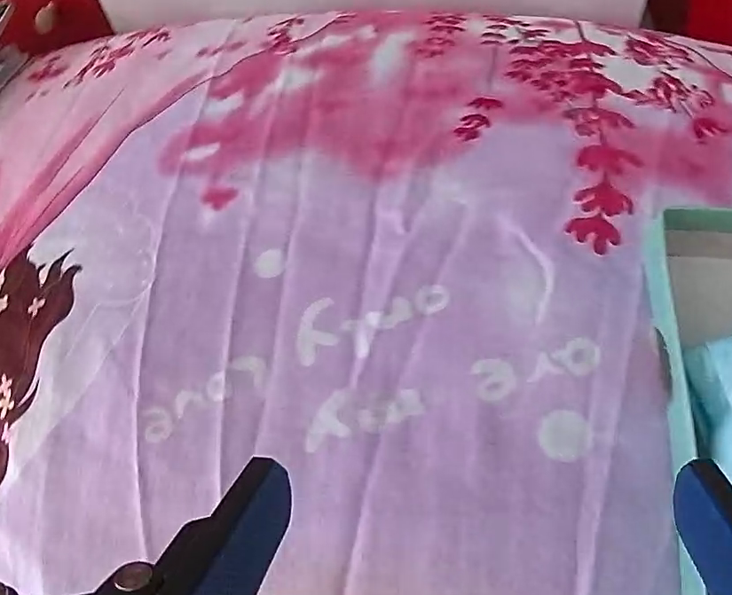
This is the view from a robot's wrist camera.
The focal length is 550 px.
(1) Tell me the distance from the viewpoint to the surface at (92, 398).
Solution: 20.7 centimeters
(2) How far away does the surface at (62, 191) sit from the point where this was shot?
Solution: 27.4 centimeters
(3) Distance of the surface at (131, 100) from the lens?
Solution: 30.2 centimeters
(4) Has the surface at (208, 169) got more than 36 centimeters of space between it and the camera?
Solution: no
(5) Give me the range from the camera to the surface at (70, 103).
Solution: 31.8 centimeters
